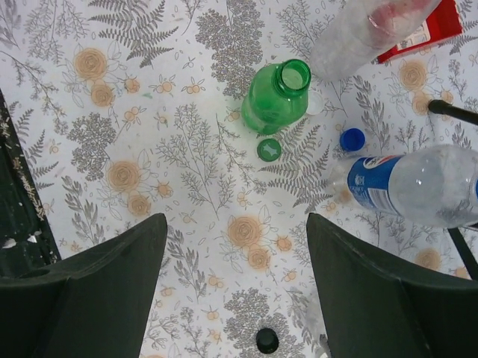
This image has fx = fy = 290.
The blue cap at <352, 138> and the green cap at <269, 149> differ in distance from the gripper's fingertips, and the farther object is the blue cap.
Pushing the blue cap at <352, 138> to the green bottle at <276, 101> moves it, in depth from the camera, closer
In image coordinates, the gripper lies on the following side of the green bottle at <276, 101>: left.
